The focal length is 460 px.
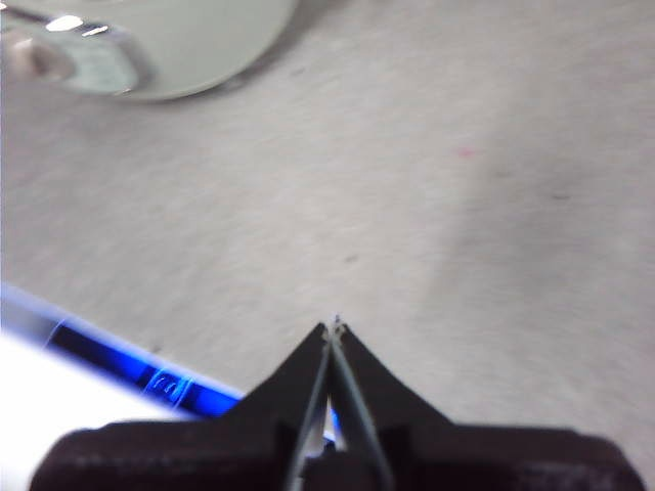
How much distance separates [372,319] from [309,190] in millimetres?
117

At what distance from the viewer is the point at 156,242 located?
0.363m

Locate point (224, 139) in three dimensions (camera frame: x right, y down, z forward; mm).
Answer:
(-92, -86, 381)

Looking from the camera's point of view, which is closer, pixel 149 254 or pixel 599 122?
pixel 149 254

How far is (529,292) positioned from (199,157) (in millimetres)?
291

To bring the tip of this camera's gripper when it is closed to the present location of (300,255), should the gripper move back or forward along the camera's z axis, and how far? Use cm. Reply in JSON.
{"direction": "forward", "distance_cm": 23.7}

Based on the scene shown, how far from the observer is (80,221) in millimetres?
361

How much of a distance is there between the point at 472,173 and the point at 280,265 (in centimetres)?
17.9

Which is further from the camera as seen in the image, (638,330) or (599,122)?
(599,122)

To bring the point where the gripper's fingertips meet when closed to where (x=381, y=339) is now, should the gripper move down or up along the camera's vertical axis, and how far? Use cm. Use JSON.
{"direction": "down", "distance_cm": 4.9}

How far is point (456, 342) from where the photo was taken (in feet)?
1.204

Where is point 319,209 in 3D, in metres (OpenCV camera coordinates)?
(-0.013, -0.029, 0.378)

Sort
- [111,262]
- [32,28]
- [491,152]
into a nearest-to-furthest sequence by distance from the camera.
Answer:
[32,28], [111,262], [491,152]

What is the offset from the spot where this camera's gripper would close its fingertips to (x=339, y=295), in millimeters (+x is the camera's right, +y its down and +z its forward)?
(3, 15, 234)

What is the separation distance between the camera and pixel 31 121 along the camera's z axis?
1.219 feet

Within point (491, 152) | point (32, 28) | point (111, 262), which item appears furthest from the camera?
point (491, 152)

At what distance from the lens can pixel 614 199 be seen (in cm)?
39.7

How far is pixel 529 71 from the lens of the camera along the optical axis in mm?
412

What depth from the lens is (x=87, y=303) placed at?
13.81 inches

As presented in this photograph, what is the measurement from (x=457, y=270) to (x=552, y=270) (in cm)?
7.9

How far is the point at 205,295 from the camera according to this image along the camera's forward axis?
0.359 m

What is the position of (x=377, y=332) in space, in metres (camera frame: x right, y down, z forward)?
(0.033, 0.070, 0.364)

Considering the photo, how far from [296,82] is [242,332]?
21.4 cm

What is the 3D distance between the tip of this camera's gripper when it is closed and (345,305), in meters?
0.234

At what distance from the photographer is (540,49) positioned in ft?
1.365

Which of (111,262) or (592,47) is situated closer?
(111,262)

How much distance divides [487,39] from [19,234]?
1.381 feet
